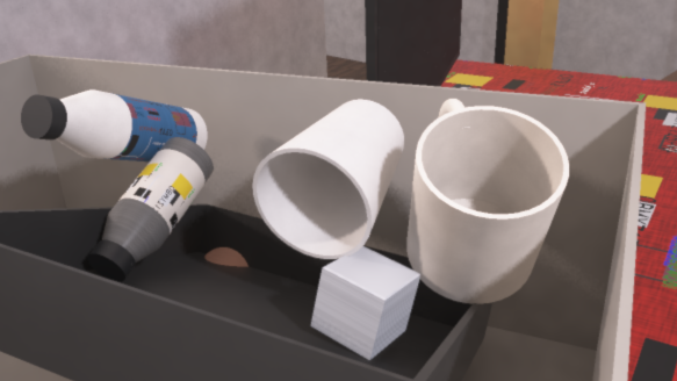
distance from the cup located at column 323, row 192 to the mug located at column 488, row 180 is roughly 4.7 inches
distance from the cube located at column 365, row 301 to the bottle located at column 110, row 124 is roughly 8.9 inches
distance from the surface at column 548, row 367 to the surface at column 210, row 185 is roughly 14.1 inches
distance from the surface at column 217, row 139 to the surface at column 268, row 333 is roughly 15.2 inches
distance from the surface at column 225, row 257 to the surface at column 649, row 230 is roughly 18.8 inches
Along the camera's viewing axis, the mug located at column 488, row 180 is 17.7 inches out.
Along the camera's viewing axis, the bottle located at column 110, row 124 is 18.4 inches out.
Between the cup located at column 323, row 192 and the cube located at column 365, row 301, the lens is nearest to the cube.
